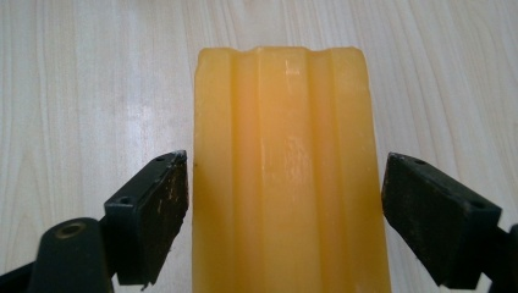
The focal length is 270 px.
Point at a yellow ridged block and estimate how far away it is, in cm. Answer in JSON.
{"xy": [287, 176], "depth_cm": 10.0}
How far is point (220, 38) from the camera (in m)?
0.20
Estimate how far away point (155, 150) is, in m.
0.19
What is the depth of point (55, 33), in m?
0.20
